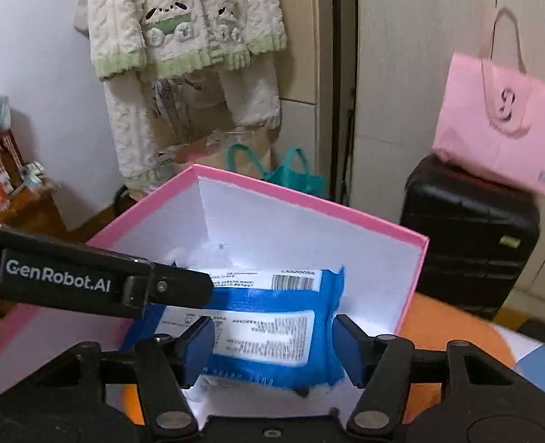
point (453, 14) distance from viewpoint: 609 mm
point (272, 2) z-depth: 817 mm
the box near (303, 199) camera distance: 249 mm
depth at point (430, 87): 753 mm
the knitted cardigan near (183, 8) observed depth: 682 mm
